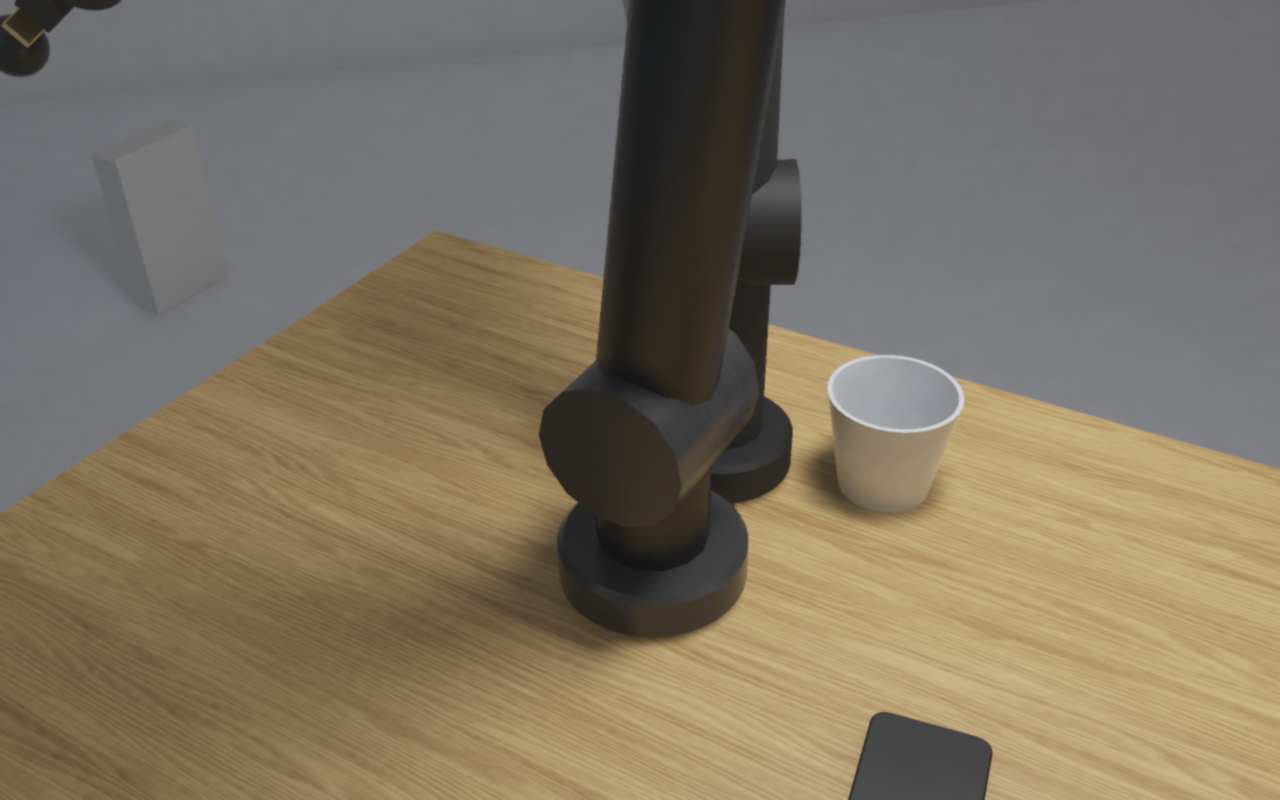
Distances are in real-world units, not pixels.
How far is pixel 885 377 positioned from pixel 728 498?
0.472 feet

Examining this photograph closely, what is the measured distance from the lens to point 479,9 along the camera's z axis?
11.957 feet

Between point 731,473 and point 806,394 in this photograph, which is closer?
point 731,473

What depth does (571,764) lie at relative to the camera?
26.53 inches

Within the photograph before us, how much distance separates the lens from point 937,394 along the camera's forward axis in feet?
2.79

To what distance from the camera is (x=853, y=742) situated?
684 millimetres

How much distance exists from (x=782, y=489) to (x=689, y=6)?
419 mm

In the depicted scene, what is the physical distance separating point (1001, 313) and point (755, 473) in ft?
5.76

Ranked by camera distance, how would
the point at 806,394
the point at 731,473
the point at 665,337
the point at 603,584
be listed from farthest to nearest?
the point at 806,394
the point at 731,473
the point at 603,584
the point at 665,337

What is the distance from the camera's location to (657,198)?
594 mm

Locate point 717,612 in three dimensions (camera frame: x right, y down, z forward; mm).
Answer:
(48, 133, 754)

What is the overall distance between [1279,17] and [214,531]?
4.14 metres

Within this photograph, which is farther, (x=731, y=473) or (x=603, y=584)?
(x=731, y=473)

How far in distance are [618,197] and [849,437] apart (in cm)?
28.2

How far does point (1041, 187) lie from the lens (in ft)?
9.61

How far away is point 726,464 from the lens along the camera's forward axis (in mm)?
835

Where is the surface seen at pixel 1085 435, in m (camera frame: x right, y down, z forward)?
(0.338, 0.027, 0.915)

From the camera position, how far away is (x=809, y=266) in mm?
2623

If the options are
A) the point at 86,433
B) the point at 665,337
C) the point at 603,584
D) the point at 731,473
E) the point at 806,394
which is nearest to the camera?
the point at 665,337

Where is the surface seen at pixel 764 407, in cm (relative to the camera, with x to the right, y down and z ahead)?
(9.2, 0.6, 89.0)

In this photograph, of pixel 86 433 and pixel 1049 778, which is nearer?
pixel 1049 778

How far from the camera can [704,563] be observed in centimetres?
75.5

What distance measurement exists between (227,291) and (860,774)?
2.20 metres
